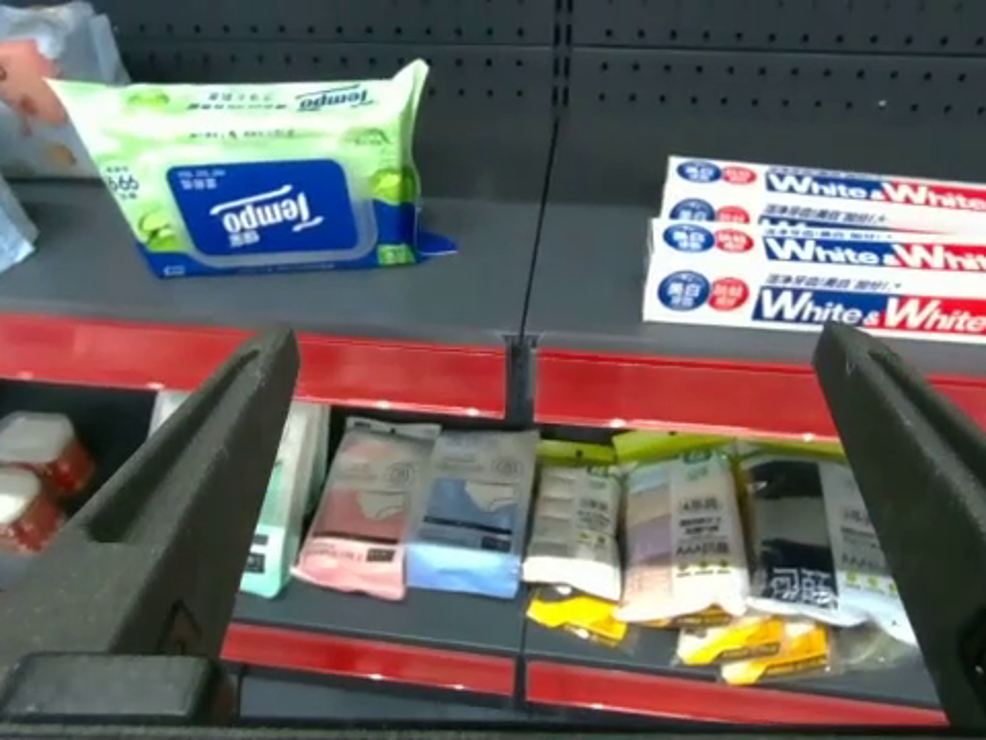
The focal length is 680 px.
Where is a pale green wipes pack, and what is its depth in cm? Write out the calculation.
Location: (247, 175)
Endpoints: (100, 180), (414, 162)
Apparent size = √((414 - 100)² + (180 - 162)²) = 315 px
Actual size ≈ 16.9 cm
Depth = focal length × actual size / apparent size = 680 × 16.9 / 315 = 36.5 cm
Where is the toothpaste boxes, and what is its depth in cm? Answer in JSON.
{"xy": [867, 247], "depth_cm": 33.1}
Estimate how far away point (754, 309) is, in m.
0.343
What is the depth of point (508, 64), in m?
0.538
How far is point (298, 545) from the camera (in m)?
0.710
